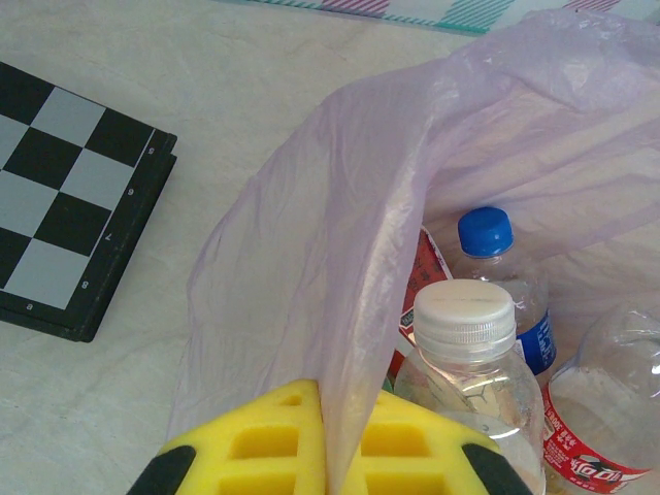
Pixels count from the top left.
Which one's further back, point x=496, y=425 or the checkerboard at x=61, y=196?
the checkerboard at x=61, y=196
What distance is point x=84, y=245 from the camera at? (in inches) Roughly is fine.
12in
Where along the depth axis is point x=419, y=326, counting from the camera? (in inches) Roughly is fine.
7in
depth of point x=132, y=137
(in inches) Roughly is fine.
13in
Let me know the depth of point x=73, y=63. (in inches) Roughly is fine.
15in
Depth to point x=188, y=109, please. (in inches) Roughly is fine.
16in
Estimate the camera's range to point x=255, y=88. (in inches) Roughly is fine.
17in
